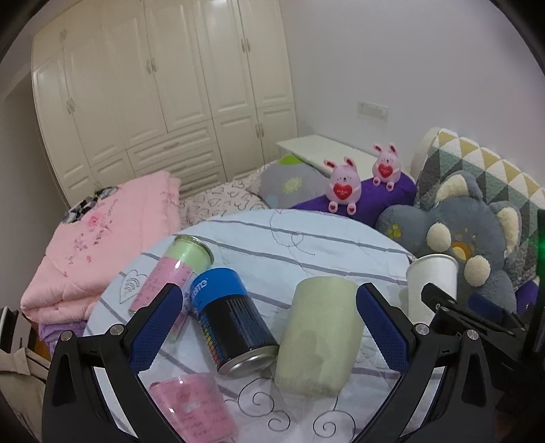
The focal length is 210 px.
- the point at <199, 383> depth value (mm): 137
- depth to the point at <246, 228> (mm): 368
- lens-to-point at <255, 382> distance (mm): 170
